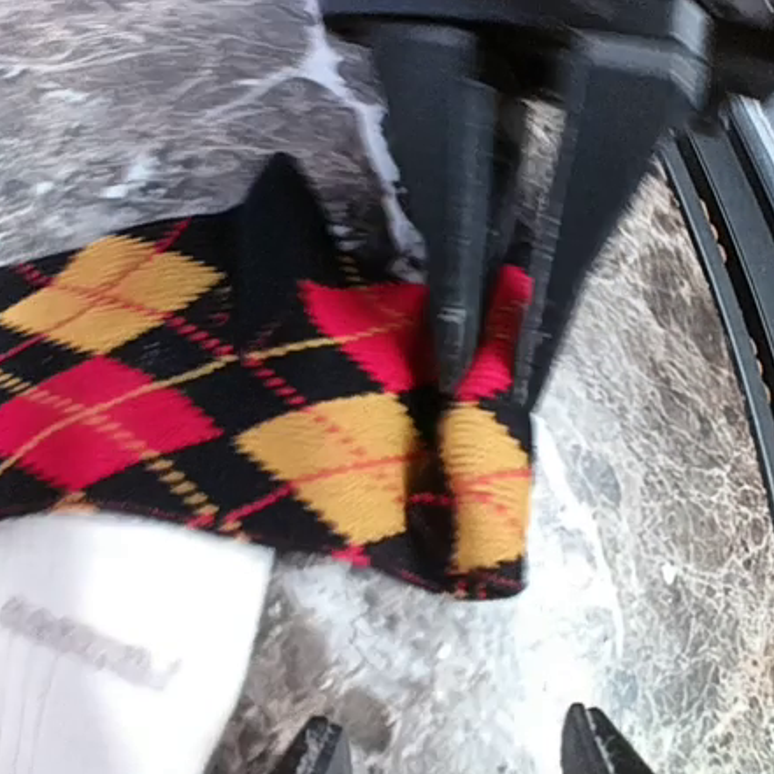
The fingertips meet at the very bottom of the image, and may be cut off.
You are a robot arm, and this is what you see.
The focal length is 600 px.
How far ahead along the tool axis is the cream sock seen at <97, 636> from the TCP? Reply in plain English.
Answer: The gripper's remaining advance to be level with the cream sock seen at <97, 636> is 2.3 cm.
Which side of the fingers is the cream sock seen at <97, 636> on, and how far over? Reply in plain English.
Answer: I need to move sideways to line up with the cream sock seen at <97, 636>, and the move is 8.1 cm left.
